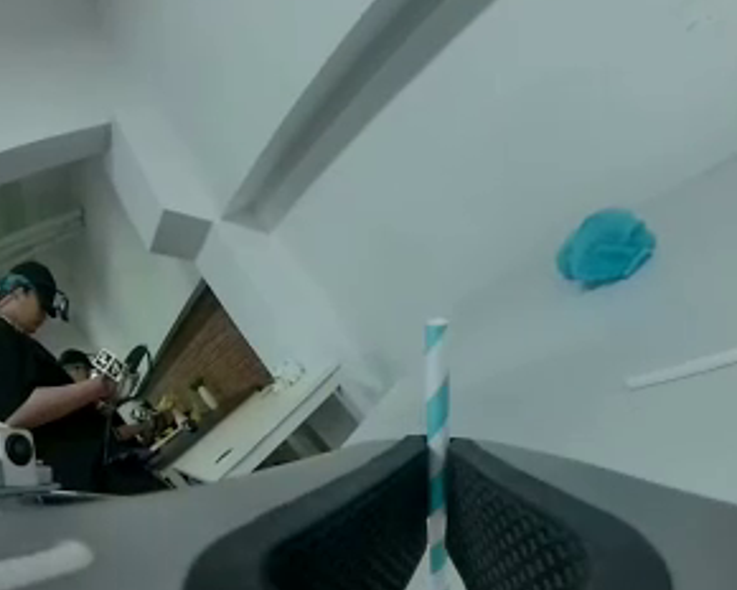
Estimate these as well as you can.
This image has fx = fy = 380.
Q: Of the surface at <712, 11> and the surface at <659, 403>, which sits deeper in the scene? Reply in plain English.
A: It would be the surface at <712, 11>.
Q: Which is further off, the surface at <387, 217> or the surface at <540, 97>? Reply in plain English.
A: The surface at <387, 217> is further.
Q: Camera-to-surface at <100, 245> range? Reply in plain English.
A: It's about 300.4 centimeters away.
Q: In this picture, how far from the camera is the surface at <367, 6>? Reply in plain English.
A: Approximately 77.0 centimeters.
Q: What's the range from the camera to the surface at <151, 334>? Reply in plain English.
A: Looks like 308.5 centimeters.
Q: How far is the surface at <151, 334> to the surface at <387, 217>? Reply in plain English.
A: Best guess: 270.5 centimeters.
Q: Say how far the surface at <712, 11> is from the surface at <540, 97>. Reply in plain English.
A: That's roughly 43.3 centimeters.
